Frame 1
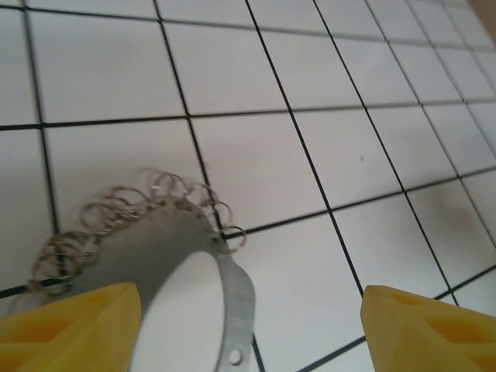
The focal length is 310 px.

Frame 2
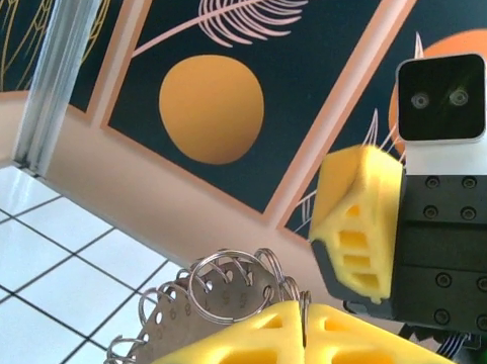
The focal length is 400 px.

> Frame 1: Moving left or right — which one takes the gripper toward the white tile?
left
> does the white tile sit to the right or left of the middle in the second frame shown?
left
